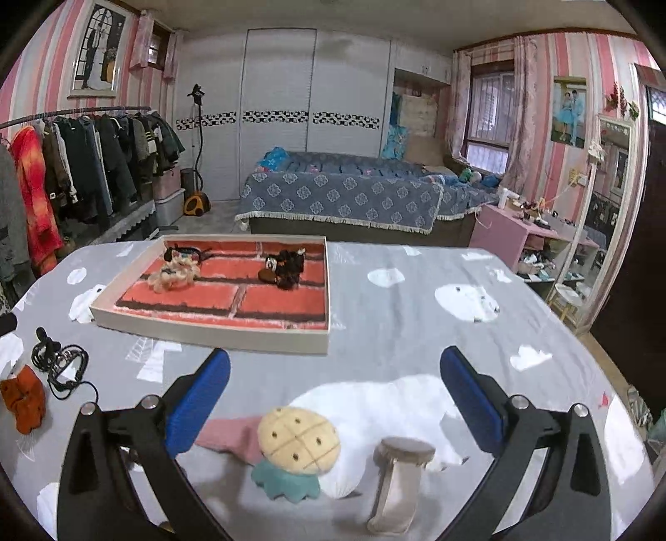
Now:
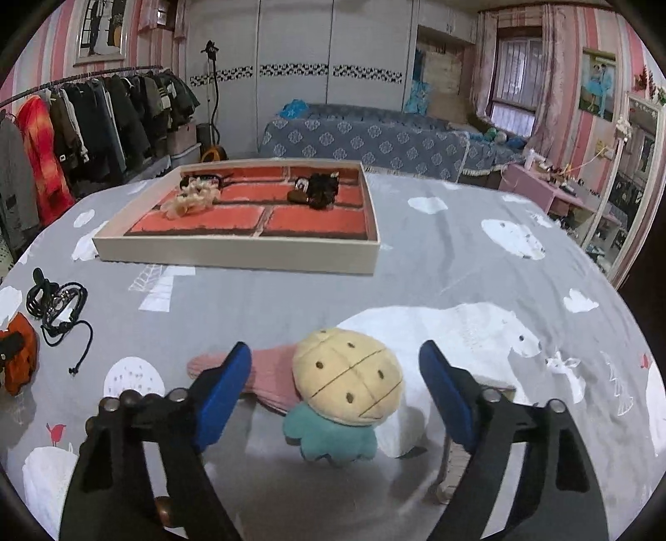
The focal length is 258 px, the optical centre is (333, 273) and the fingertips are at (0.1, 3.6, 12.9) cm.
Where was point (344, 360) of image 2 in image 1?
[291, 432]
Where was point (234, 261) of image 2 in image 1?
[213, 341]
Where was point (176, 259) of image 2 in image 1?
[164, 335]
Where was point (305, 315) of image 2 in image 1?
[270, 390]
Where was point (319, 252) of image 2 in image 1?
[280, 339]
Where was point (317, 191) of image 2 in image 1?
[284, 271]
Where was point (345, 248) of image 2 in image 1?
[302, 336]
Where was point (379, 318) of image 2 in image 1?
[329, 393]
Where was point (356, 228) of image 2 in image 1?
[317, 309]
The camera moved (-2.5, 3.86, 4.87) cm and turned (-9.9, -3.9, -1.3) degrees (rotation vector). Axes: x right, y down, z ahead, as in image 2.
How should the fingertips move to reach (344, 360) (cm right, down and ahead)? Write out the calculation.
Same point in image 1: (291, 432)
Lens distortion: too large to triangulate
Depth ≈ 11.8 cm
Right of the camera ≈ 0.5 cm
Down from the camera ≈ 4.2 cm
Offset = (right, down, depth) - fingertips = (0.5, 4.2, 11.8) - (0.1, 3.6, 12.9) = (0.4, 0.6, -1.1) cm
Between the fingers? yes
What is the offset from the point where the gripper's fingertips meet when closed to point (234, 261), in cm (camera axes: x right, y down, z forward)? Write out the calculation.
Same point in image 1: (213, 341)
Lens distortion: too large to triangulate
Depth ≈ 22.0 cm
Right of the camera ≈ -8.9 cm
Down from the camera ≈ -1.1 cm
Offset = (right, down, depth) - fingertips = (-8.9, -1.1, 22.0) - (0.1, 3.6, 12.9) = (-9.0, -4.7, 9.1) cm
Between the fingers? no
